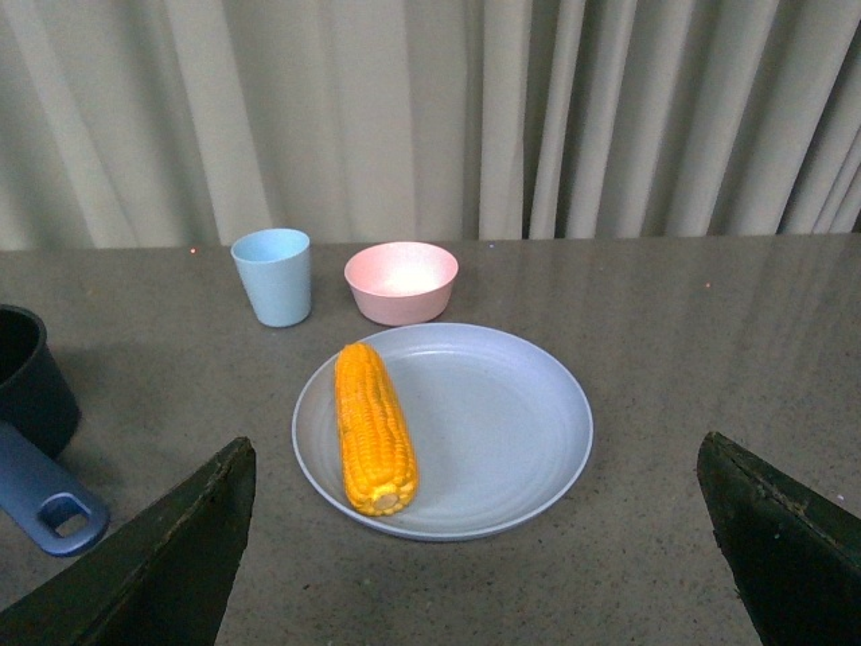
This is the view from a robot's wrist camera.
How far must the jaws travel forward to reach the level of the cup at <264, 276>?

38.4 centimeters

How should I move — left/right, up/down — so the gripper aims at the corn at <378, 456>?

left 4.2 centimeters and down 17.0 centimeters

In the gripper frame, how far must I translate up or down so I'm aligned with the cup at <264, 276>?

down 13.9 centimeters

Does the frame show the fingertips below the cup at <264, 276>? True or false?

true

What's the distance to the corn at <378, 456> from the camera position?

33.9 centimeters

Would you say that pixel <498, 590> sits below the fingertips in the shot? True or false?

true

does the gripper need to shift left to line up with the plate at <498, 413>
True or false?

false

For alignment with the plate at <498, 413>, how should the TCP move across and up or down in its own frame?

right 4.5 centimeters and down 20.3 centimeters

